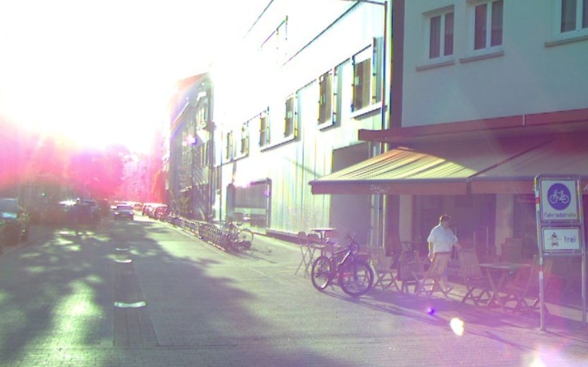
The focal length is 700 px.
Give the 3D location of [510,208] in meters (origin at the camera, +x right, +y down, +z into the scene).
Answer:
(5.16, 0.57, 16.38)

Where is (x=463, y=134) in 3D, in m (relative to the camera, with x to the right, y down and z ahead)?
(4.13, -1.14, 16.88)

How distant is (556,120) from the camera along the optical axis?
45.5 feet

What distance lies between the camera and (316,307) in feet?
37.7

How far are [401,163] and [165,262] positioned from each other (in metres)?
8.28

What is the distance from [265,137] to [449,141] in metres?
19.1

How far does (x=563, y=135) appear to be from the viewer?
574 inches

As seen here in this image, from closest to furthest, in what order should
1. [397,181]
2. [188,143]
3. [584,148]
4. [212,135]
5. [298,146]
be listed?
[584,148] < [397,181] < [298,146] < [212,135] < [188,143]

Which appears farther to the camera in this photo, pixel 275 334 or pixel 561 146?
pixel 561 146

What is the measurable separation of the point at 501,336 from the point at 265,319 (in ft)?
11.2

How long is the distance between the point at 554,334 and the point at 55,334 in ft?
21.3

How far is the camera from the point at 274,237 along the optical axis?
33376 mm

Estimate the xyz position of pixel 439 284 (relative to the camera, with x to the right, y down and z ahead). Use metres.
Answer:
(2.92, 1.97, 13.83)

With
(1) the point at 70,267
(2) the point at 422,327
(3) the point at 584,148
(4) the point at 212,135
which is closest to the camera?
(2) the point at 422,327

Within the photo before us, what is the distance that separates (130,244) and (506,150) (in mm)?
18263

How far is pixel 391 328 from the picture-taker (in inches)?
374

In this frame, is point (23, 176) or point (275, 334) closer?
point (275, 334)

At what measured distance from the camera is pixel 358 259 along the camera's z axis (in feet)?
44.4

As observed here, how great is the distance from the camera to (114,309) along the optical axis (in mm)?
11017

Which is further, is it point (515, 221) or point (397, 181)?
point (515, 221)

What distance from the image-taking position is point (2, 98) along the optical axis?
46.5m

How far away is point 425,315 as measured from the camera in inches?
422

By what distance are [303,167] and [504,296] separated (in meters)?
17.9
